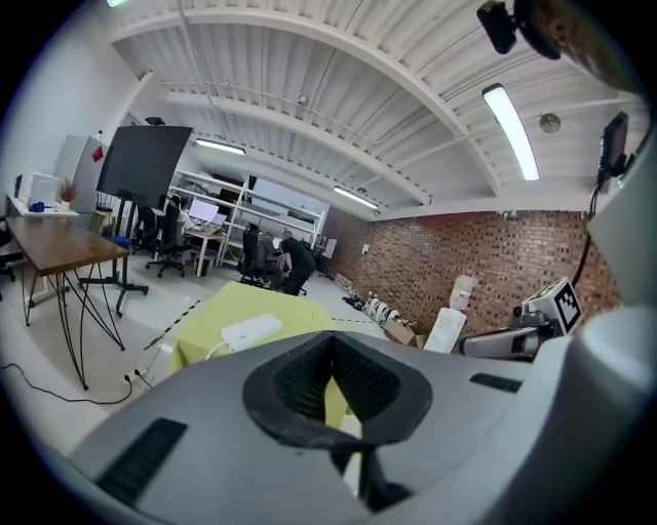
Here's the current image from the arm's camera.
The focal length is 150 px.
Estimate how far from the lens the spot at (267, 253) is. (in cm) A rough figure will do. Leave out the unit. 252
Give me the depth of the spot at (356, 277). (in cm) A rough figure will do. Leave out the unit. 460
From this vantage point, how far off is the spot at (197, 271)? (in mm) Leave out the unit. 2118
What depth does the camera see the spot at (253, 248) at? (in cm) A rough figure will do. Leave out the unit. 225
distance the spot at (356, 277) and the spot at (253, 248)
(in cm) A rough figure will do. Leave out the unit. 317
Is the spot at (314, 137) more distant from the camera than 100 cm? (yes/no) Yes
